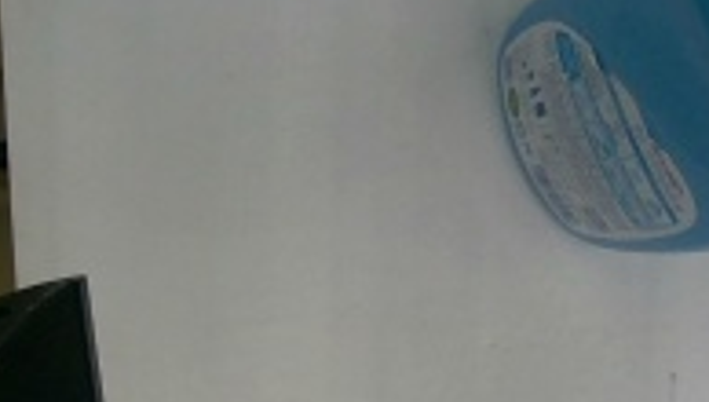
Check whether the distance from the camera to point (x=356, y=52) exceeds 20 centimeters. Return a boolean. true
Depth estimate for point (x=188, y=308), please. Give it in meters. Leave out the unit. 0.282
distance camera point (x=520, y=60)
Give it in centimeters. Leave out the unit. 25.3
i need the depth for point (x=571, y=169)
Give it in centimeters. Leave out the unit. 23.6
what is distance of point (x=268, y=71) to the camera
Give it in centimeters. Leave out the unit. 28.7
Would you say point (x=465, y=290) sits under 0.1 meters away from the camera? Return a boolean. false
